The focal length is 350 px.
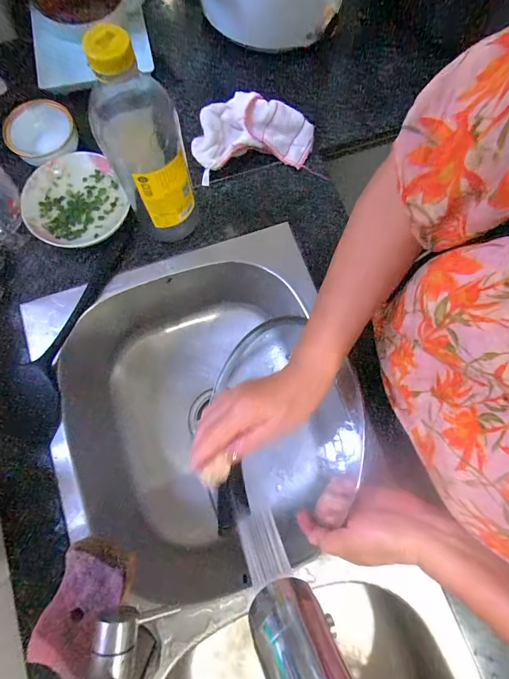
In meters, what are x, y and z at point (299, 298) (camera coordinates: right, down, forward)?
(0.065, -0.059, 0.493)

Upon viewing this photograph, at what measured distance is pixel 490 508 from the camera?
0.826 ft

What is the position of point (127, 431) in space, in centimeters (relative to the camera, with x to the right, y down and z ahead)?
(-21.7, 15.7, 58.8)

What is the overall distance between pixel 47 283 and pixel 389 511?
1.693ft

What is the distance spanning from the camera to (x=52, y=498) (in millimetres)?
429

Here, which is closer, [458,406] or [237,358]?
[458,406]

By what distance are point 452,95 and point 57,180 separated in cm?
51.6

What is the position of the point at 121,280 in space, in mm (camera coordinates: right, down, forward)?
(-191, -84, 494)

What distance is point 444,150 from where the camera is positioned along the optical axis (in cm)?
24.5

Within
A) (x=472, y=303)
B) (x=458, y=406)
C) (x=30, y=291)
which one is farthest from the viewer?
(x=30, y=291)

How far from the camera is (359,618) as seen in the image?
552 millimetres

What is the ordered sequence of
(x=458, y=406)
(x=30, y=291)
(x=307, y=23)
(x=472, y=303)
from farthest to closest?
(x=307, y=23) > (x=30, y=291) > (x=458, y=406) > (x=472, y=303)

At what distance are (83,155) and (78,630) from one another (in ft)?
1.97

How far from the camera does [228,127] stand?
0.54m

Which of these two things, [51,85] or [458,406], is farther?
[51,85]

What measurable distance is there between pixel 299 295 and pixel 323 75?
0.45m

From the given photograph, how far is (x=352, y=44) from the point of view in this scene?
1.917 ft

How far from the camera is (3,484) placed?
0.43 meters

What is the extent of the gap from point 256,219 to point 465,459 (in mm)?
406

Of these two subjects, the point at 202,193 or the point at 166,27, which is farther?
the point at 166,27

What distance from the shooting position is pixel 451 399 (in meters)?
0.29

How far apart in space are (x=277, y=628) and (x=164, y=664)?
26.3 cm

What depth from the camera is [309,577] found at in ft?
1.32
